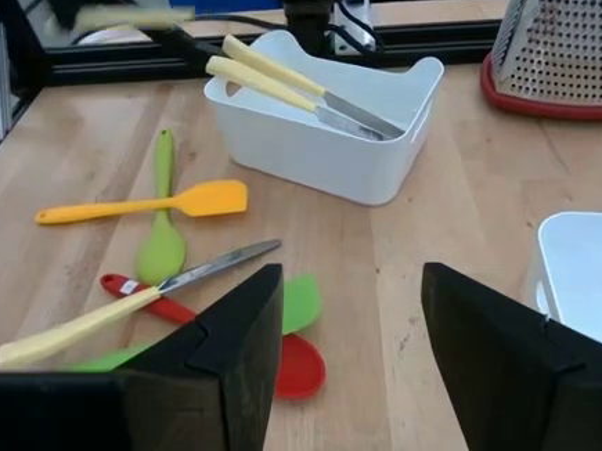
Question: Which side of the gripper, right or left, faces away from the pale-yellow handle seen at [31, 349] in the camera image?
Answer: Right.

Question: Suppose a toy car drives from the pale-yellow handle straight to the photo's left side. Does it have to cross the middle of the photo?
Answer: No.

